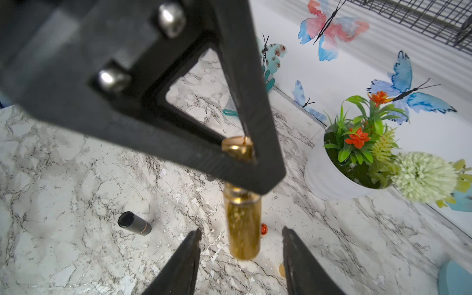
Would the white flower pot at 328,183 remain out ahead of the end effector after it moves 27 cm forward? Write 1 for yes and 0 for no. 0
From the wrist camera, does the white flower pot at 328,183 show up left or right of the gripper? Right.
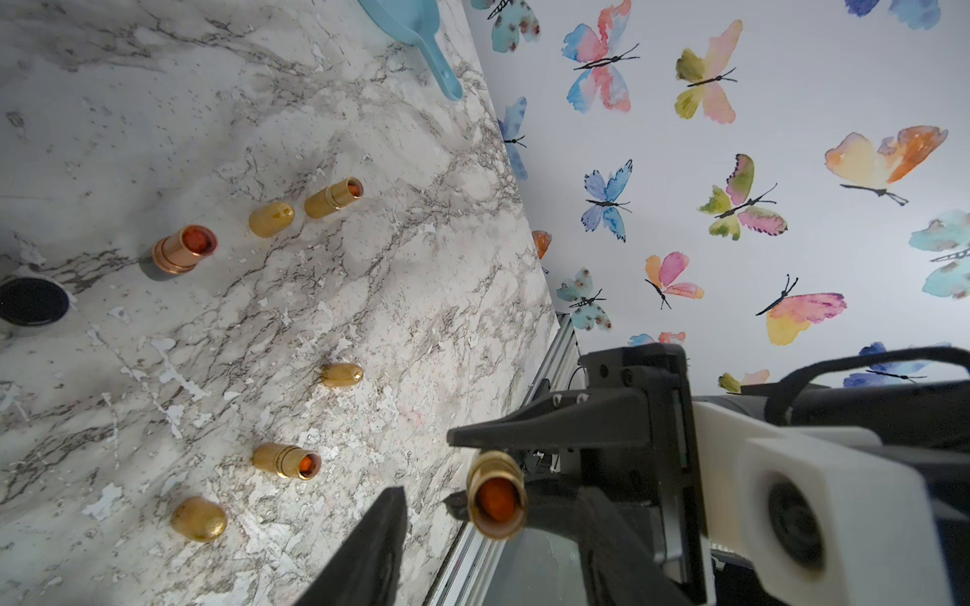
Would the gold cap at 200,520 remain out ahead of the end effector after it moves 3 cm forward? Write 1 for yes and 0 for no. 1
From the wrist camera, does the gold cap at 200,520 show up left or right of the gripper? Left.
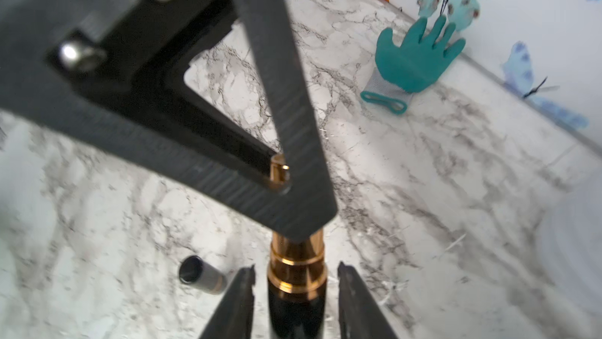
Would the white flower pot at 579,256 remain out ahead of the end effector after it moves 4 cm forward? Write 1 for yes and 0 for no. 1
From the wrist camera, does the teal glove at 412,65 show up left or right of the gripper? Right.
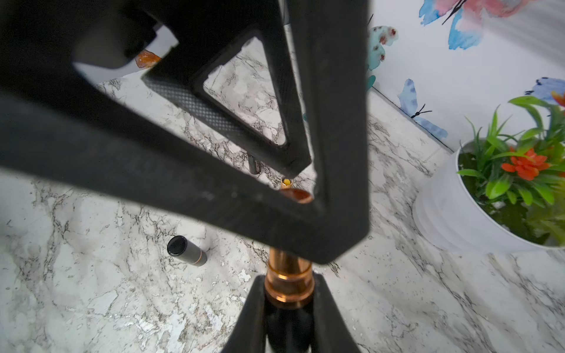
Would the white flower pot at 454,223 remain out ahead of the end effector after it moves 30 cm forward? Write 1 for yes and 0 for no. 0
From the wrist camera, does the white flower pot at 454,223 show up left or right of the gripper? Right.
